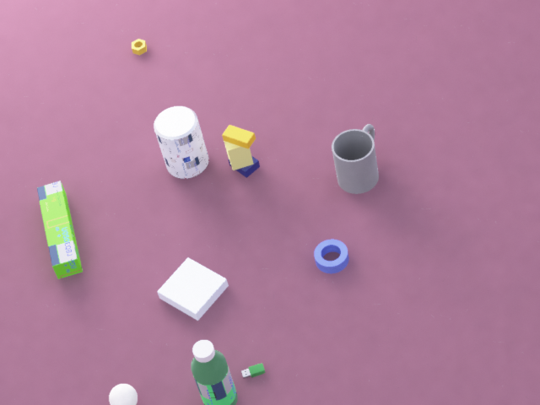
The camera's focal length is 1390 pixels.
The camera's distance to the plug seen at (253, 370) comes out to seven feet.
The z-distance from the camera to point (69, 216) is eight feet.
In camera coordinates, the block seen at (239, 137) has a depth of eight feet.
